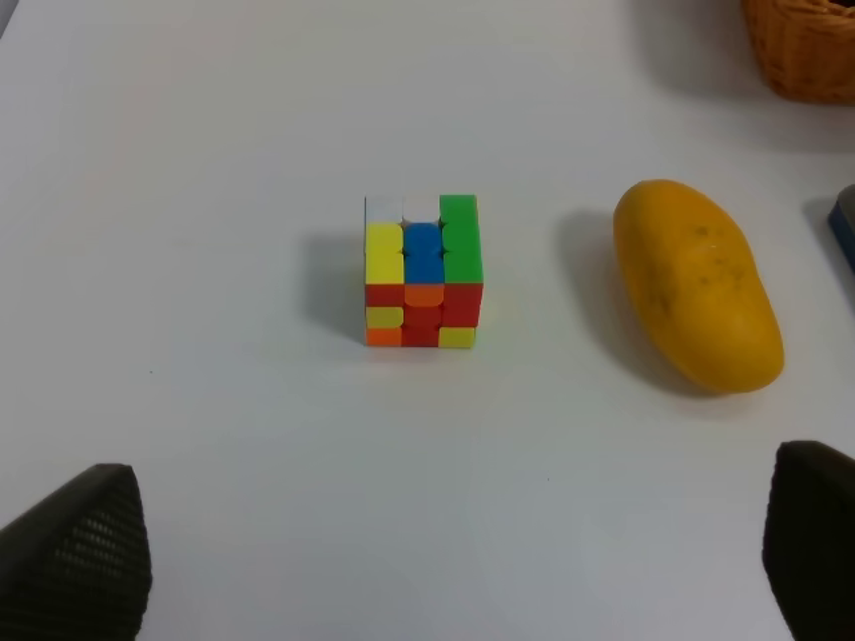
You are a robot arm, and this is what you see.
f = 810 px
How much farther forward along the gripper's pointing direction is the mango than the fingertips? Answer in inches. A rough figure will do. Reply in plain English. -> Approx. 8 inches.
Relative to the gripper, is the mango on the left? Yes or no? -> no
